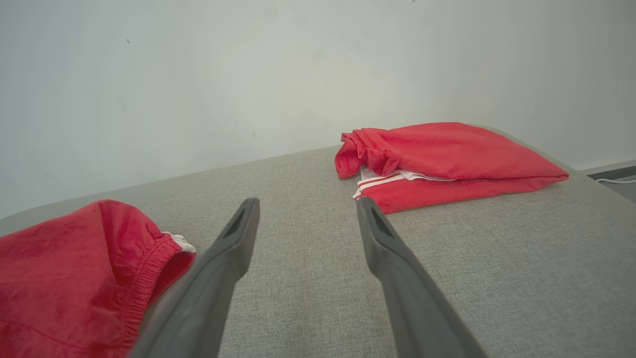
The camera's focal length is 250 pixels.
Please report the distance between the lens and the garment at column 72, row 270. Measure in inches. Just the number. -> 6.1
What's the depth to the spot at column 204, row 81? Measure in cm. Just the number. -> 51.2
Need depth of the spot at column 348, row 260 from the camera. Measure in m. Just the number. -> 0.197
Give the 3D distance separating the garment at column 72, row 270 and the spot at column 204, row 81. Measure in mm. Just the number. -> 446
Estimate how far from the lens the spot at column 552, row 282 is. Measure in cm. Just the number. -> 15.7
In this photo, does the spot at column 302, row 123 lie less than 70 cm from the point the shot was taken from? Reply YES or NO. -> YES
